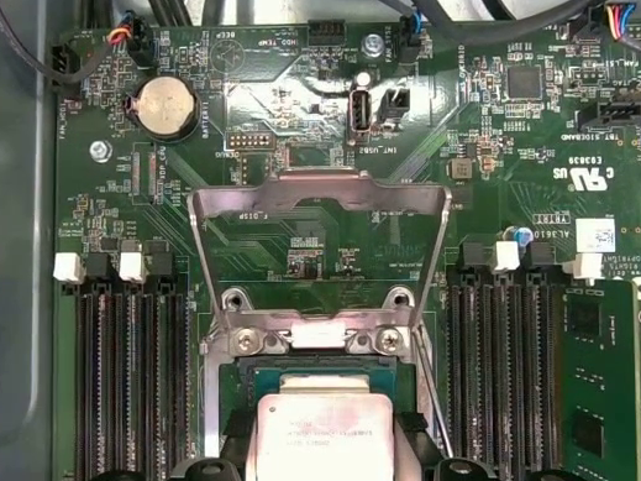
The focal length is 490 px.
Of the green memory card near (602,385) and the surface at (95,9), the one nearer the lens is the green memory card near (602,385).
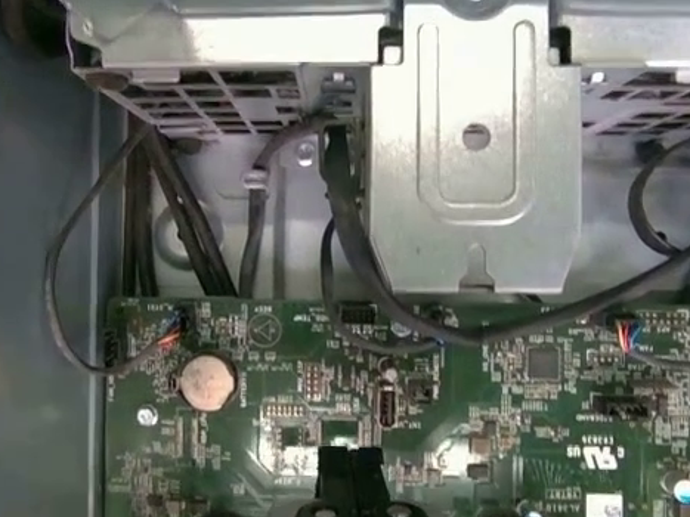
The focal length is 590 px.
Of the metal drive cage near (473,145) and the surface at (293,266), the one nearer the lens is the metal drive cage near (473,145).
